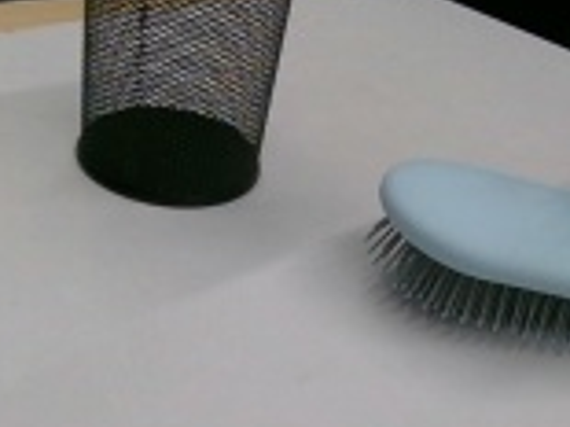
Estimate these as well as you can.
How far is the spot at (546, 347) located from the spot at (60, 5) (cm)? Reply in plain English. About 40.2 cm.
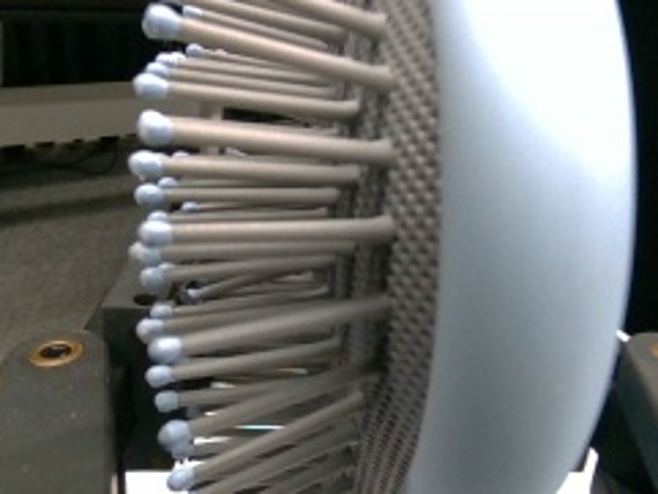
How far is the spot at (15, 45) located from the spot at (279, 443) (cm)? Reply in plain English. About 181.4 cm.
